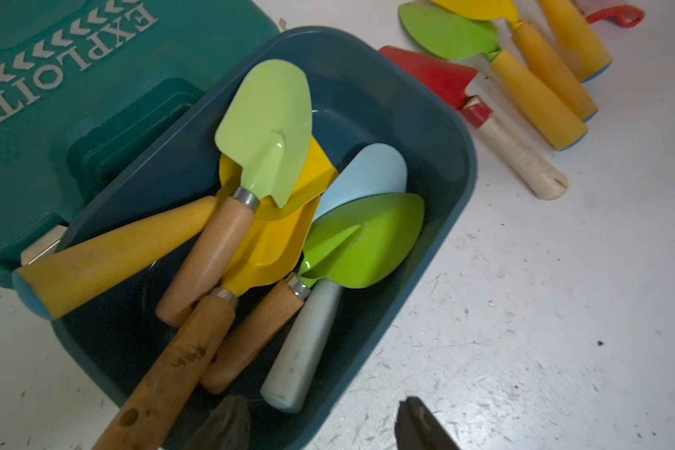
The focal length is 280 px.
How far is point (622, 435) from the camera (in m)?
0.21
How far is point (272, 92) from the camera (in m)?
0.19
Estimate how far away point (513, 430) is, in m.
0.21
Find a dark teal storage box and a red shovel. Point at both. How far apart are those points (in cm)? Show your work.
Dark teal storage box: pixel (373, 104), depth ≈ 22.2 cm
Red shovel: pixel (446, 78), depth ≈ 25.1 cm
Difference across the image ≈ 7.9 cm
Depth difference = 25.1 - 22.2 = 2.9 cm
Distance = sqrt(difference across the image^2 + depth difference^2) = sqrt(7.9^2 + 2.9^2) = 8.4 cm
